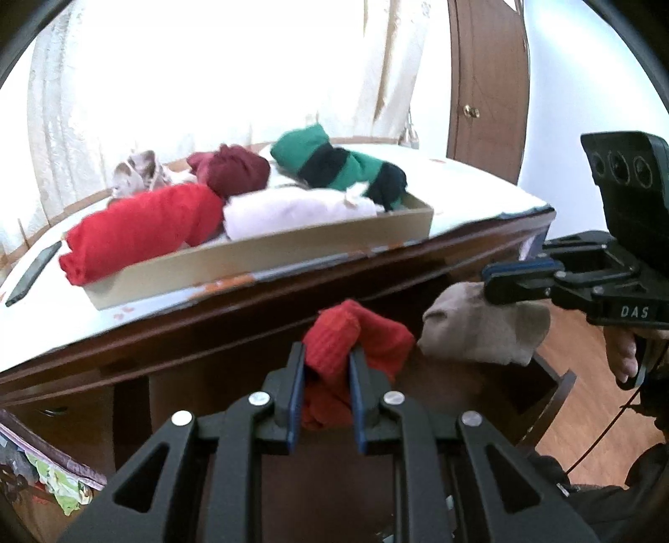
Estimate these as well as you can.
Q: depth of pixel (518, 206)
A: 31.8 cm.
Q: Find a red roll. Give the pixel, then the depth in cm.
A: (334, 342), 9.9 cm
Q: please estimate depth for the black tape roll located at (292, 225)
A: No black tape roll in view.
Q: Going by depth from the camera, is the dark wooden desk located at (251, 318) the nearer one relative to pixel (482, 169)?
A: Yes.
